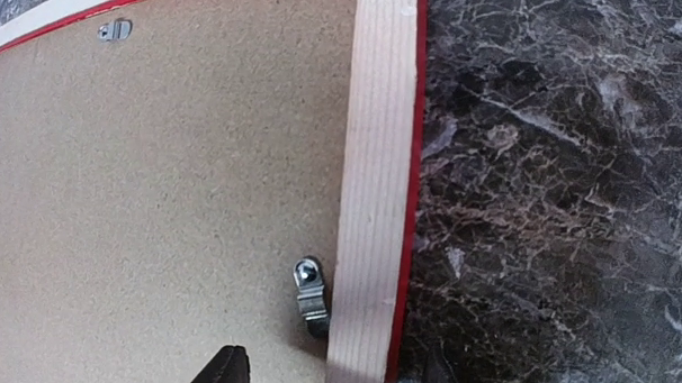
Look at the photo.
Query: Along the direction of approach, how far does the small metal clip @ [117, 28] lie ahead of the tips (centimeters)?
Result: ~9.4 cm
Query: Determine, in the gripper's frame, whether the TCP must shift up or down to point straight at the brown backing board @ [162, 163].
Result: Up
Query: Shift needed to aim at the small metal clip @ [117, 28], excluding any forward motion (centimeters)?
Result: 9.6 cm left; 8.1 cm up
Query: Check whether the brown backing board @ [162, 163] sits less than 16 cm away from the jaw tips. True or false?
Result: True
